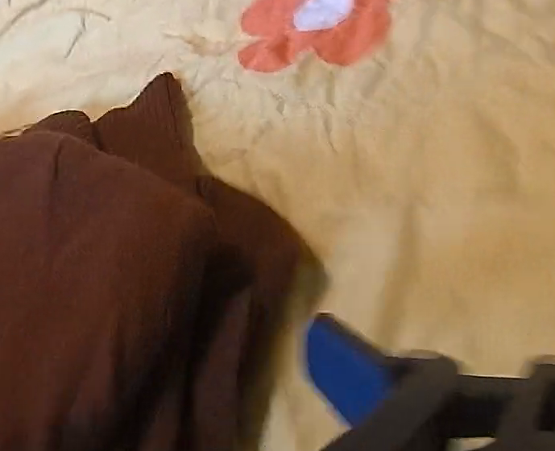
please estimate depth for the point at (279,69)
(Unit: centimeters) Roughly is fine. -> 27 centimeters.
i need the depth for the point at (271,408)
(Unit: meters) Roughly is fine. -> 0.18 meters.
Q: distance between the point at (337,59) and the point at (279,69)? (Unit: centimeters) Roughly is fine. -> 3 centimeters.
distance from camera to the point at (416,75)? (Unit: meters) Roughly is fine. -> 0.24 meters.
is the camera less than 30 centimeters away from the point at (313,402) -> Yes.
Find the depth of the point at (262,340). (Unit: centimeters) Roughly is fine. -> 20 centimeters.
